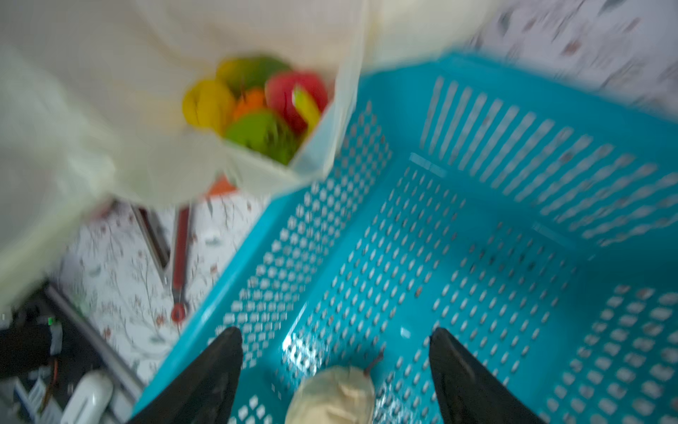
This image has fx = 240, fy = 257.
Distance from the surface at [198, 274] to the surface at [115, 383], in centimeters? Around 17 centimetres, point to point.
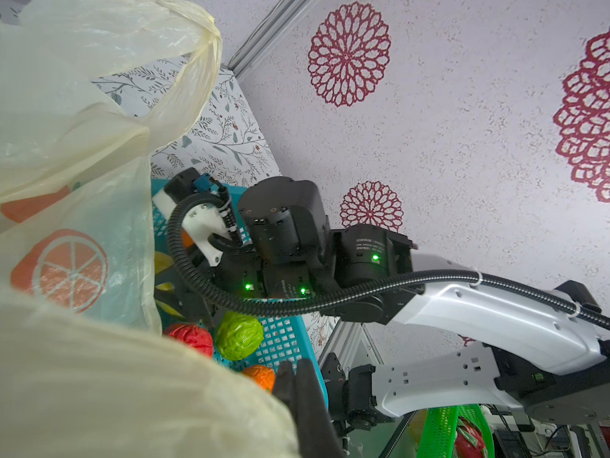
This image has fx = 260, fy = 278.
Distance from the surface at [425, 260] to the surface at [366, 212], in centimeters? Around 48 centimetres, point to point.
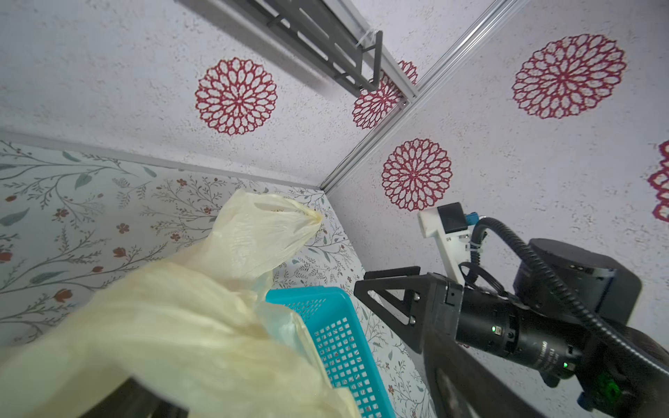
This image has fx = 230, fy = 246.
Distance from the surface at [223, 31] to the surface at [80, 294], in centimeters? Around 41 centimetres, point to point.
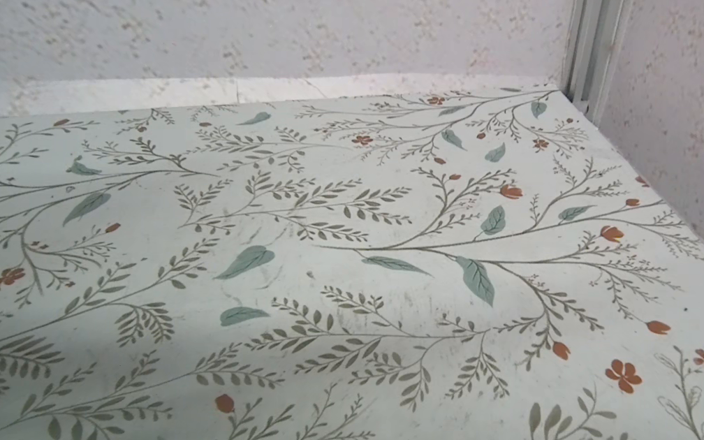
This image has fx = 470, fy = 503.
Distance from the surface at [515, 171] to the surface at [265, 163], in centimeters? Around 18 centimetres, point to point.
